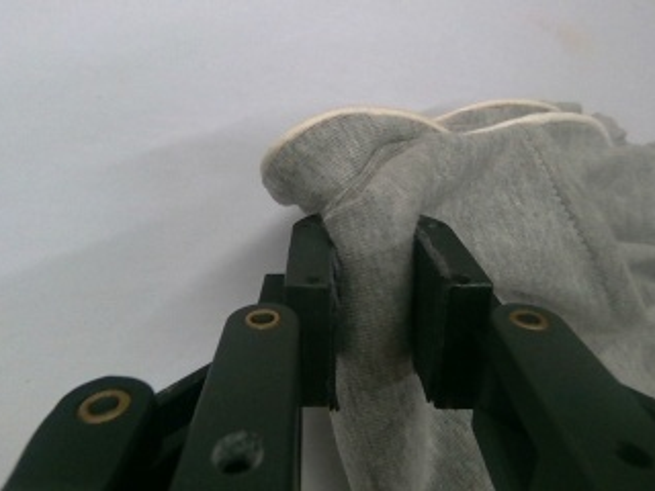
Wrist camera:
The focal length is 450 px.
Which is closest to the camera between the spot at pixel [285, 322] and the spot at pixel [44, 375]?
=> spot at pixel [285, 322]
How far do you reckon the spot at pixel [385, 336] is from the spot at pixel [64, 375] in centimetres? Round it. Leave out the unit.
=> 9
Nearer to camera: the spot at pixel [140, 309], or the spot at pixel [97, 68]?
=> spot at pixel [140, 309]
